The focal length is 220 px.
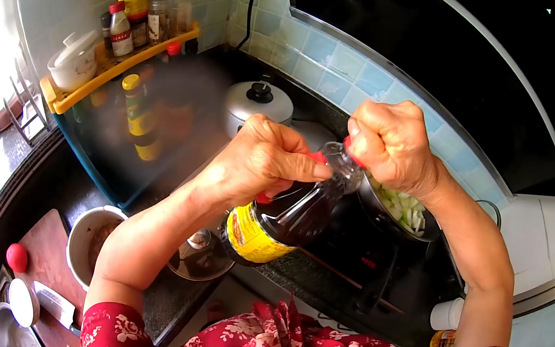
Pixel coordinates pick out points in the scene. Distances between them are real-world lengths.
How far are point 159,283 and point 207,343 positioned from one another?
32.1 cm

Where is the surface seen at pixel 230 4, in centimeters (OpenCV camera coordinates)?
(-16.3, -60.6, 61.2)

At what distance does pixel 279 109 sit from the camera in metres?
0.595

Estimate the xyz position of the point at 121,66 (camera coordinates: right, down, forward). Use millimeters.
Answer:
(-287, -203, 304)

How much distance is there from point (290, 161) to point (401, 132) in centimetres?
9.0

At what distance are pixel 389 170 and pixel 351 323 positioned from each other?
0.502 metres

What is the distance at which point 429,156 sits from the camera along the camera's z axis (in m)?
0.158

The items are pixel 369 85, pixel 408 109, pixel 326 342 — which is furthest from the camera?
pixel 369 85

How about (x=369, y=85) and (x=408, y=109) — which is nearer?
(x=408, y=109)

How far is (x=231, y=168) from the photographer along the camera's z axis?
0.564 ft

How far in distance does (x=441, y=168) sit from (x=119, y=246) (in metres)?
0.342

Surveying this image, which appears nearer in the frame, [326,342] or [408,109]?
[408,109]

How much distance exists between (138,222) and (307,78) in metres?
0.685

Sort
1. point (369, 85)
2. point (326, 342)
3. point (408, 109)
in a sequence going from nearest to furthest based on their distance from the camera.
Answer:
point (408, 109)
point (326, 342)
point (369, 85)

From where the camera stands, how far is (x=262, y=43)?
0.706 metres

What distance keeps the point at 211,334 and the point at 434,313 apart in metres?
0.759

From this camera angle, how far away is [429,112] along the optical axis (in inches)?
21.13

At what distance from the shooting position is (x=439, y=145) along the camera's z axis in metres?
0.581

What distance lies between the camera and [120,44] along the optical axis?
0.305 metres

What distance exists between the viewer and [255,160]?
169mm

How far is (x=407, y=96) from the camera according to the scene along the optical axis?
0.552m

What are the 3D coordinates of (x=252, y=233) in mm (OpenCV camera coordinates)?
(-28, 69, 252)
